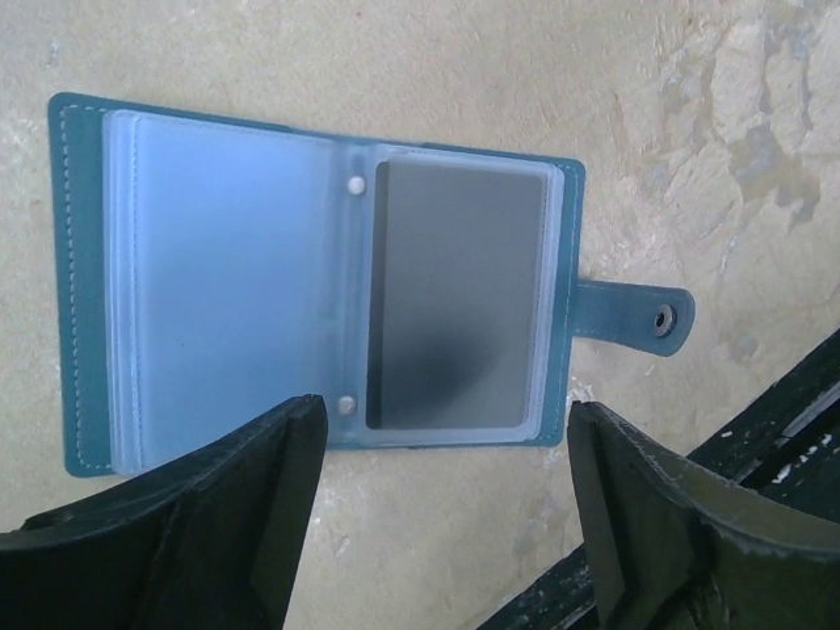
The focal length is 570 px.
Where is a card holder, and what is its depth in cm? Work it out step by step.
Location: (292, 263)
Edges: (60, 285), (576, 261)
Size in the image = √((576 − 60)² + (285 − 261)²) = 517 px
True size ≈ 15.5 cm
Depth = focal length × true size ÷ size in the image = 570 × 15.5 ÷ 517 = 17.1 cm
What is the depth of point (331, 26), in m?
0.175
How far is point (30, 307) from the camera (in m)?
0.166
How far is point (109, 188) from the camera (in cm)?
14.1
